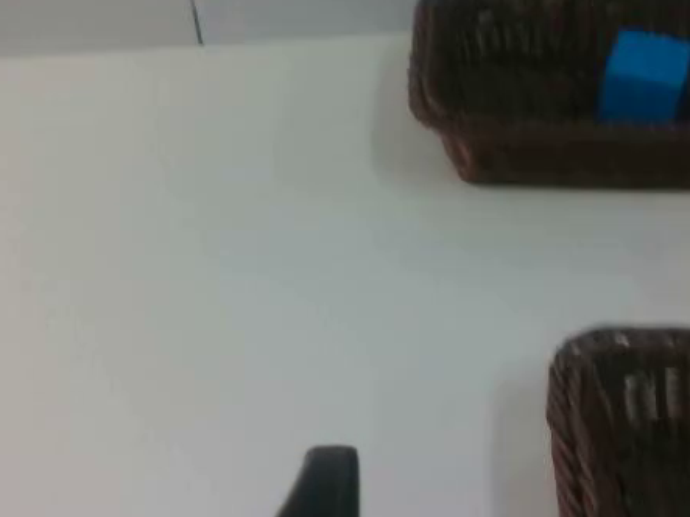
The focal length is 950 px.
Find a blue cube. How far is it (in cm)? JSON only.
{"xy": [644, 83], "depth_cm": 61.8}
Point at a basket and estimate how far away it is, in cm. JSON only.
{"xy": [508, 59], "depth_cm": 73.3}
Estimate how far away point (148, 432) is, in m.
0.509
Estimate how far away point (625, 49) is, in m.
0.640
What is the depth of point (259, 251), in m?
0.611
